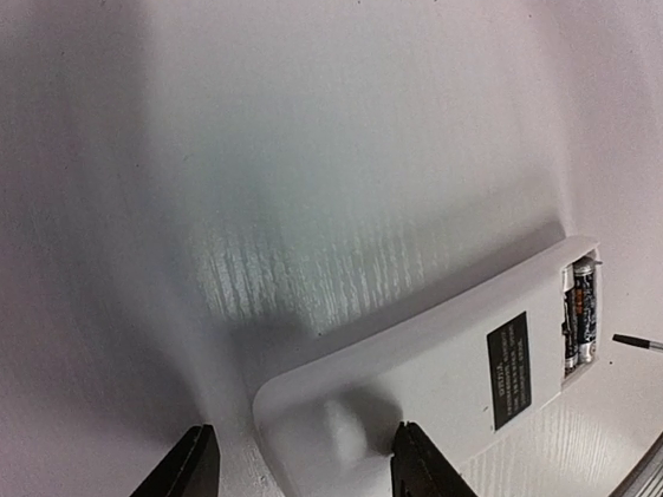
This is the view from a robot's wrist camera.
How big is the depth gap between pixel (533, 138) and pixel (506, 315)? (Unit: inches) approx. 0.9 inches
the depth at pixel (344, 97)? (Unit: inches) approx. 3.9 inches
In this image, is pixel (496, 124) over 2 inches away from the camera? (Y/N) Y
